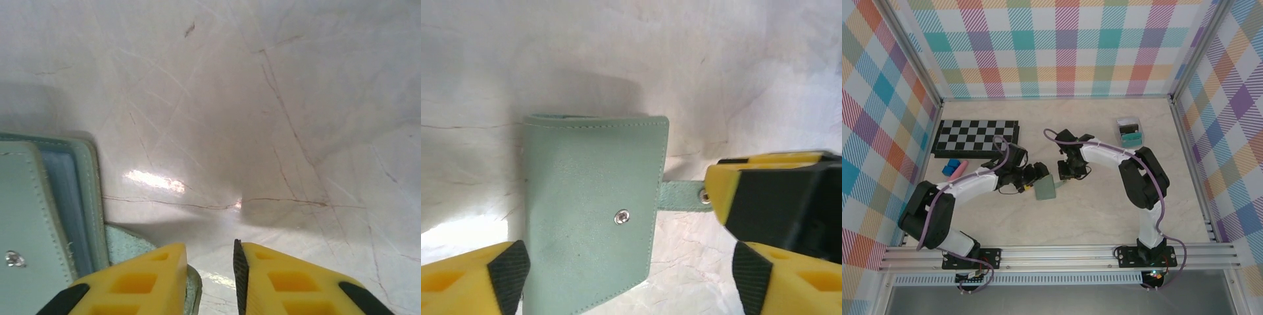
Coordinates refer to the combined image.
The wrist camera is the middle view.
<question>What forward advance puts the fingertips level with the card holder at pixel 593,196?
1: 0.6 inches
2: 1.1 inches</question>
<answer>2: 1.1 inches</answer>
<question>Gripper needs to go left or right to reach the card holder at pixel 593,196?
1: right
2: left</question>
<answer>2: left</answer>
<question>vertical offset of the card holder at pixel 593,196 from the tool axis in the gripper's frame in inches?</question>
<answer>0.2 inches up</answer>
